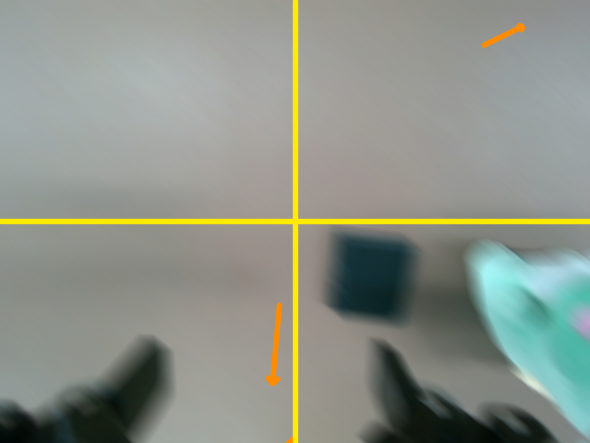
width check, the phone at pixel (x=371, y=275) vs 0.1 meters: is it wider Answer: no
